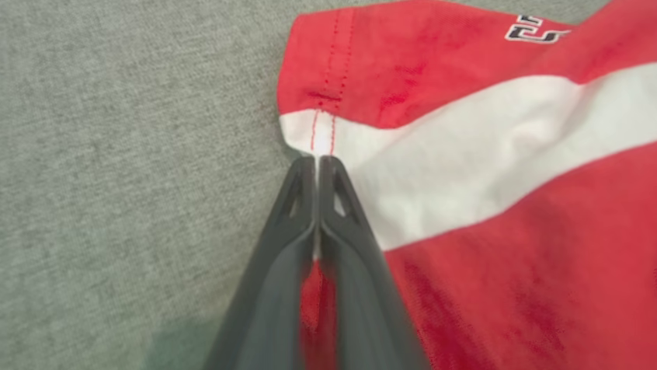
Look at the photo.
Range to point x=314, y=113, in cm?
10.6 centimeters.

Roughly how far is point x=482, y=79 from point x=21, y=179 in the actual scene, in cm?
12.8 centimeters.

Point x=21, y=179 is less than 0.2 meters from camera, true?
Yes.

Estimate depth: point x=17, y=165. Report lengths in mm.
87 millimeters.

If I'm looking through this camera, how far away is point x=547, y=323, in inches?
3.3 inches.

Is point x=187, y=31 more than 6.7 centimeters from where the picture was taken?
Yes.

